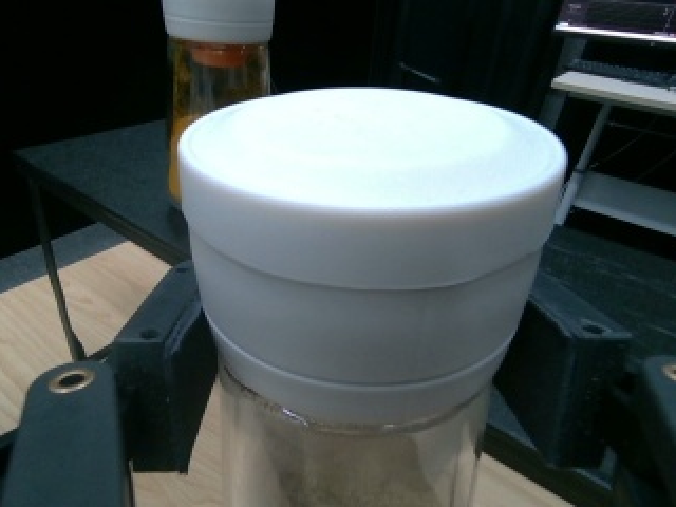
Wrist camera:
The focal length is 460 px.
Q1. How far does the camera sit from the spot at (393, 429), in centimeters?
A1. 6.7 cm

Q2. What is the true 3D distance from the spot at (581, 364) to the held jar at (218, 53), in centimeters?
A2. 18.2 cm

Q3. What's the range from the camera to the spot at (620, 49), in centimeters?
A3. 162.6 cm

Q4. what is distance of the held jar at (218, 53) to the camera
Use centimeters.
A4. 19.3 cm

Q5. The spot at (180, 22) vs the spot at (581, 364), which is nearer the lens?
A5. the spot at (581, 364)

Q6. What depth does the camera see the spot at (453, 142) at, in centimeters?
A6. 6.6 cm

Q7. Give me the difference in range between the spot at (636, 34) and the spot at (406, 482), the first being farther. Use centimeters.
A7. 139.3 cm

